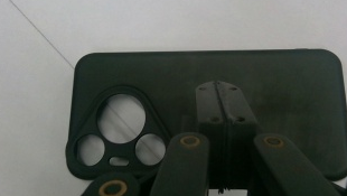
> At what distance from the camera does the black phone case near (293, 95) appear? Answer in cm. No need to be exact. Format: JSON
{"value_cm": 14}
> Between pixel (220, 137) and the black phone case near (293, 95), how far is it? Answer in cm. No need to be exact. Format: JSON
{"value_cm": 8}
> If you measured straight from pixel (216, 66) to pixel (105, 68) with a ruler, what would you get? Answer in cm. No need to be exact. Format: JSON
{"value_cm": 7}
> Guess how far pixel (105, 68) is from the lens. Answer in cm. No need to be exact. Format: JSON
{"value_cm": 16}
